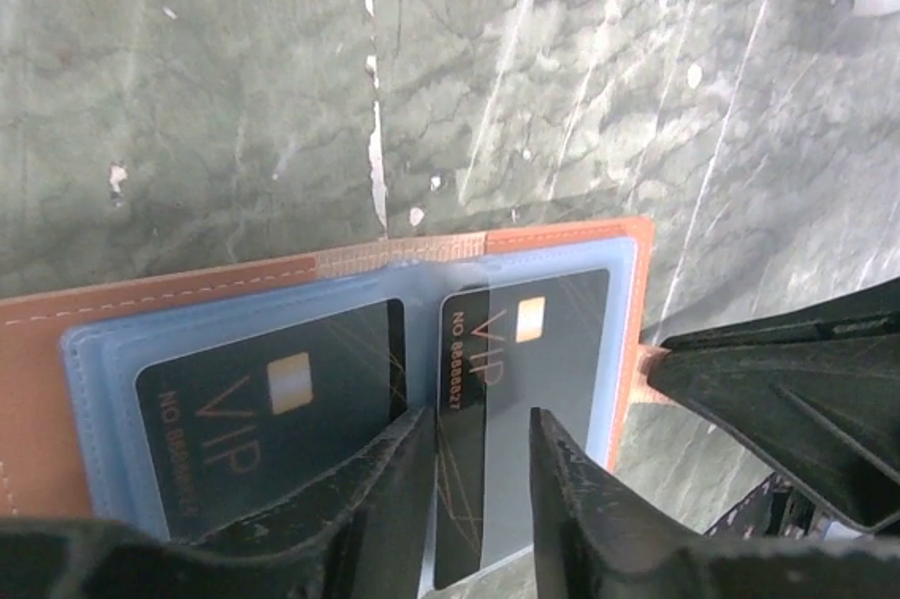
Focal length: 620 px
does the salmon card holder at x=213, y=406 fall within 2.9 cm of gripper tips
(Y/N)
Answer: N
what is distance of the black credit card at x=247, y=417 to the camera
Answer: It's roughly 12.7 cm from the lens.
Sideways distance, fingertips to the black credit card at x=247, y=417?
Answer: That's 5.4 cm left.
